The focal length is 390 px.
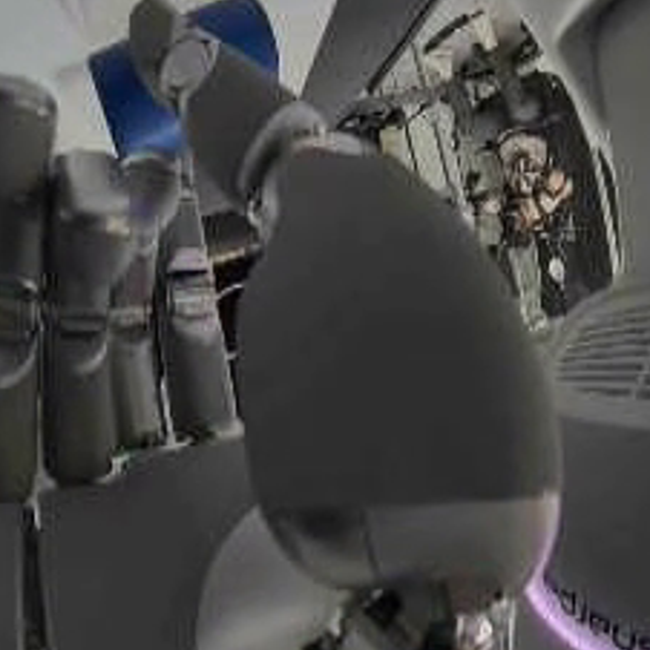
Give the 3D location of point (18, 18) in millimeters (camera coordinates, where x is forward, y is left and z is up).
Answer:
(98, 119, 93)

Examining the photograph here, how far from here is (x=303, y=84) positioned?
0.917 ft

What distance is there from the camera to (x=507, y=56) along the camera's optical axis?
87.97 inches

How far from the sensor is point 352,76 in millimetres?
298

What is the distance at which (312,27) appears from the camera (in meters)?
0.204

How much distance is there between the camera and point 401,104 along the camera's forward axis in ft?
4.305

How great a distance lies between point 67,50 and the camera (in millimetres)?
129

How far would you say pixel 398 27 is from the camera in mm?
244

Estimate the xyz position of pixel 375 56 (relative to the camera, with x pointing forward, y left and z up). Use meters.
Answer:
(0.275, -0.046, 0.166)

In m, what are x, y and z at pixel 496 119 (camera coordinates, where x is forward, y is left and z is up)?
(2.298, -1.164, 0.999)

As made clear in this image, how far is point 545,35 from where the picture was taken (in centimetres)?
26.2

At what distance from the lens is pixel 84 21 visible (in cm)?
11.9
